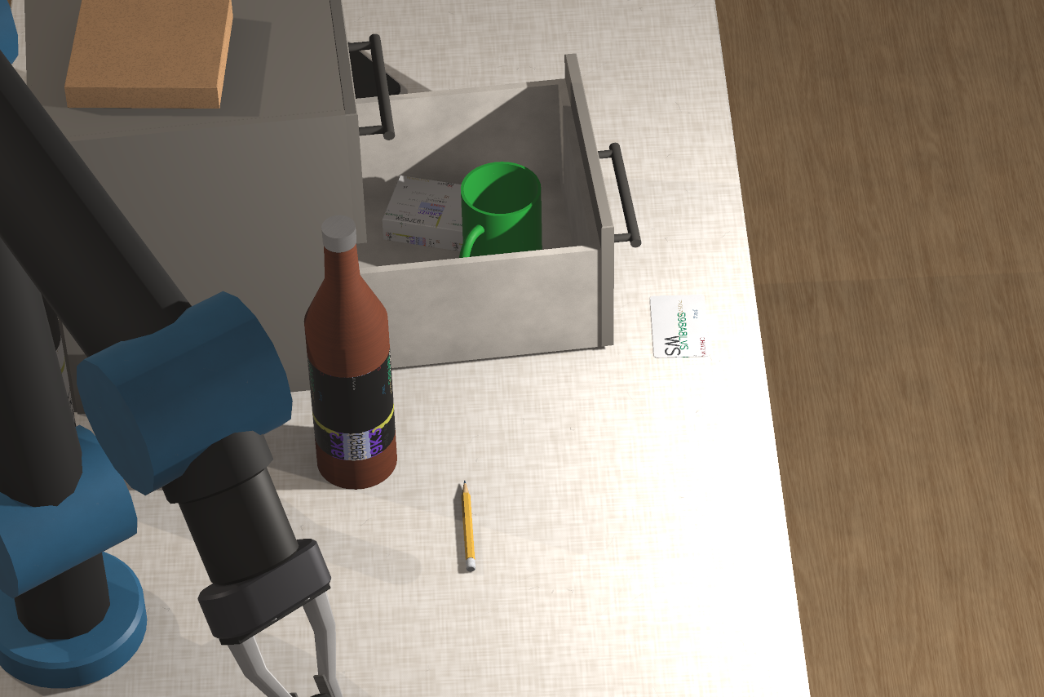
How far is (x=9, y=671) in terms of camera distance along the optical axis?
112.17 inches

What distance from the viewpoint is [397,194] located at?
3.24 metres

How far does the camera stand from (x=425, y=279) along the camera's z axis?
9.944 feet

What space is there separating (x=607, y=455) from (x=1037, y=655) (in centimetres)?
83.6

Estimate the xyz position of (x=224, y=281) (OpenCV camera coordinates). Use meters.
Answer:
(-0.276, -0.063, 2.983)

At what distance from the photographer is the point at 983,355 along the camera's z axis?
157.00 inches

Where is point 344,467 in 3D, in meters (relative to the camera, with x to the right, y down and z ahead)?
(-0.165, 0.110, 2.986)

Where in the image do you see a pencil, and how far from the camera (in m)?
(467, 529), 2.958 m

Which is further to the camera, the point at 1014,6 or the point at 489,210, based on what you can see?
the point at 1014,6

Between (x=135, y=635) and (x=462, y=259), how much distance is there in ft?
1.56

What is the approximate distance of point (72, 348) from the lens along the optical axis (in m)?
3.02

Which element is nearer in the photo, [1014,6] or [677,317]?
[677,317]

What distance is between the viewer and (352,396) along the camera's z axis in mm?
2918

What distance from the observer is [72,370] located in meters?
3.04

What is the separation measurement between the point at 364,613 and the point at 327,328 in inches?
10.27

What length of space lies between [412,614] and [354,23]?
2.766 ft

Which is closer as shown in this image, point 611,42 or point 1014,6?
point 611,42

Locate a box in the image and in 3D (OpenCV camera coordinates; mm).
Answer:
[425, 214], at (-97, -134, 3216)

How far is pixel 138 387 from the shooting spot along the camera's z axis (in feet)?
7.49
